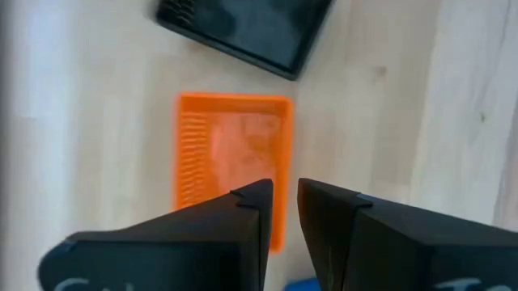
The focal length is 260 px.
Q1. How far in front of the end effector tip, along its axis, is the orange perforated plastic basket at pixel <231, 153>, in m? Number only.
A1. 0.198

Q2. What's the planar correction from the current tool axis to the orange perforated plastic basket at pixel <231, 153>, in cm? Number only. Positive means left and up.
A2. +4.7, -5.9

